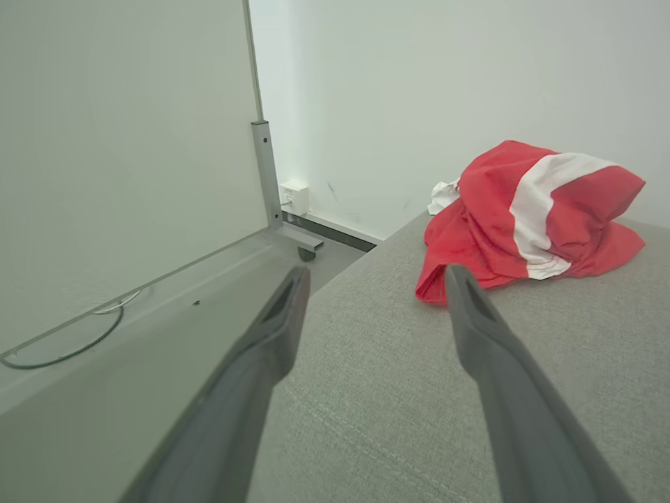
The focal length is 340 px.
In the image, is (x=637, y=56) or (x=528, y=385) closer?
(x=528, y=385)

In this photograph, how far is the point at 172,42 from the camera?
0.74 m

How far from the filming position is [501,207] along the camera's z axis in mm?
316

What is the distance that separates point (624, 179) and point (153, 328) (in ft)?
3.06

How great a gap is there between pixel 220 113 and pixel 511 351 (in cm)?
90.8

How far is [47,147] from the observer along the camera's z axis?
2.120 feet

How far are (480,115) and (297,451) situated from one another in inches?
28.04

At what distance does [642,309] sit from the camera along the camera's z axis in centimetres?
26.6

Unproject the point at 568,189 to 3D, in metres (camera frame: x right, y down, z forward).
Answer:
(0.224, -0.060, 0.300)

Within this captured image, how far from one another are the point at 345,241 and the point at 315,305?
74.7 cm

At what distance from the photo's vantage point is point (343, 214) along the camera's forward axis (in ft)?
3.49

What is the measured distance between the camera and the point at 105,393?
0.68 metres

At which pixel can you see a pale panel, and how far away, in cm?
(67, 174), 67.6 cm

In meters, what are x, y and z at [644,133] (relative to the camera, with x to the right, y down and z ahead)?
(0.532, -0.207, 0.517)

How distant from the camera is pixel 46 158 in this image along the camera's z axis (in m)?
0.65

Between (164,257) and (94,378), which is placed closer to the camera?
(94,378)

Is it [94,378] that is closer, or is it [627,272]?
[627,272]

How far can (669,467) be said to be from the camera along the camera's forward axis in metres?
0.17
